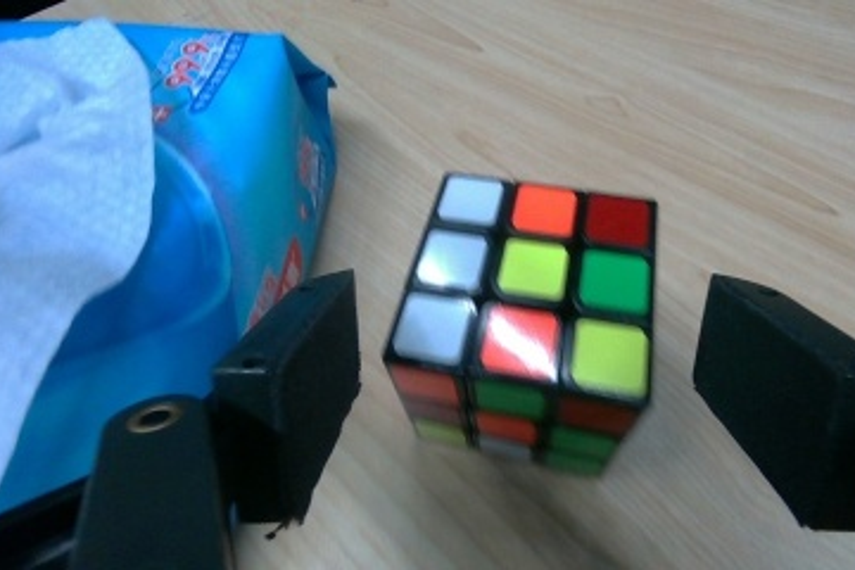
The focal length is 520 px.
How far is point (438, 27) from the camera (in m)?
0.28
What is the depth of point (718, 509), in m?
0.14
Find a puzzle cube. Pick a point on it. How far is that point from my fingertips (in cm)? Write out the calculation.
Where the fingertips would meet: pixel (517, 314), depth ≈ 11.2 cm
Puzzle cube: pixel (526, 321), depth ≈ 11.0 cm
Ahead = object depth - fingertip depth = 11.0 - 11.2 = -0.2 cm
Right of the fingertips ≈ 0.2 cm
Down from the fingertips ≈ 0.1 cm
Total distance = √(ahead² + right² + down²) = √((-0.2)² + 0.2² + 0.1²) = 0.3 cm
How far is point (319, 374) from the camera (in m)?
0.08
